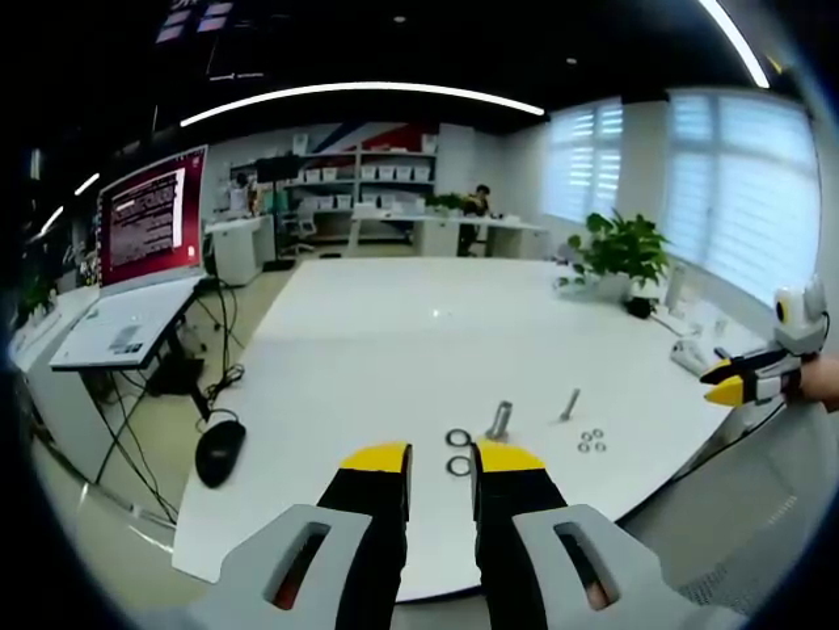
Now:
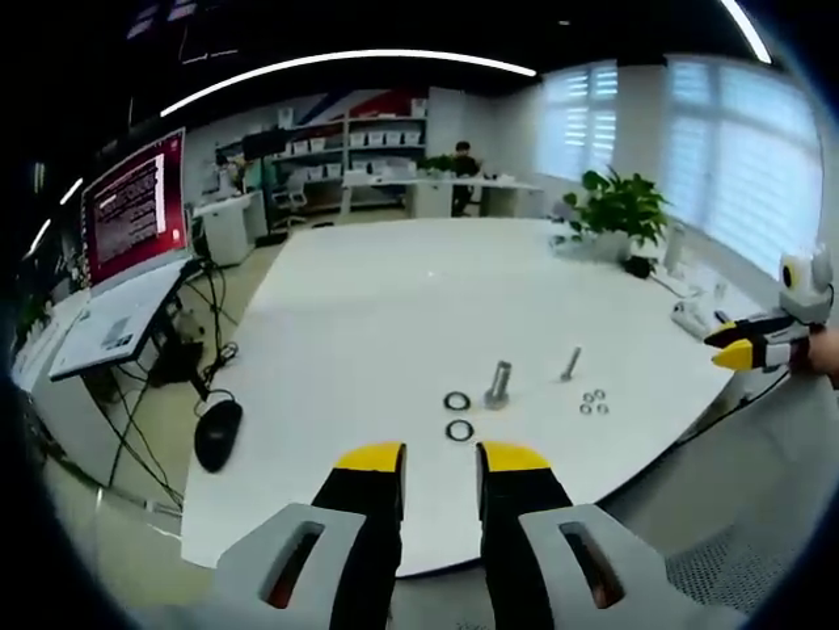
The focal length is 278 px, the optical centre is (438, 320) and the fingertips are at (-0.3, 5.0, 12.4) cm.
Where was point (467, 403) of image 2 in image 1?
[468, 440]
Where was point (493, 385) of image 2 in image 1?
[494, 424]
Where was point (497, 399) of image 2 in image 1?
[497, 437]
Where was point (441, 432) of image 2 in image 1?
[442, 467]
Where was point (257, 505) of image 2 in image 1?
[255, 522]
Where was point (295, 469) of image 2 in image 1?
[296, 491]
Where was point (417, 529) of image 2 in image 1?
[416, 558]
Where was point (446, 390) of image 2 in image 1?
[448, 427]
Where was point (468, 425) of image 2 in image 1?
[469, 461]
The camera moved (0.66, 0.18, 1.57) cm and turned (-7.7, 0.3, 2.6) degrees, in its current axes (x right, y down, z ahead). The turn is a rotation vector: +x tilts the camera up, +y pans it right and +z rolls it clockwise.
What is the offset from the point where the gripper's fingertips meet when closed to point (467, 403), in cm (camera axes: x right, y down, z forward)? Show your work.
In image 1: (468, 440)
Lens distortion: small
With the camera's turn undone = (468, 440) rotated by (7.7, -0.3, -2.6) degrees = (470, 396)
Disparity in y = 396 - 403 = -7 px, too small to triangulate
Depth ≈ 36.1 cm
Right of the camera ≈ 3.9 cm
Down from the camera ≈ 11.2 cm
Offset = (right, down, depth) - fingertips = (3.9, 11.2, 36.1) - (-0.3, 5.0, 12.4) = (4.2, 6.2, 23.7) cm
Between the fingers? no
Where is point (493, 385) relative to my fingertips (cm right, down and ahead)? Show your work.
In image 1: (494, 424)
Lens distortion: small
With the camera's turn undone = (494, 424) rotated by (7.7, -0.3, -2.6) degrees = (494, 381)
Disparity in y = 381 - 385 = -4 px, too small to triangulate
Depth ≈ 34.6 cm
Right of the camera ≈ 7.1 cm
Down from the camera ≈ 8.3 cm
Offset = (right, down, depth) - fingertips = (7.1, 8.3, 34.6) - (-0.3, 5.0, 12.4) = (7.4, 3.3, 22.2) cm
Between the fingers? no
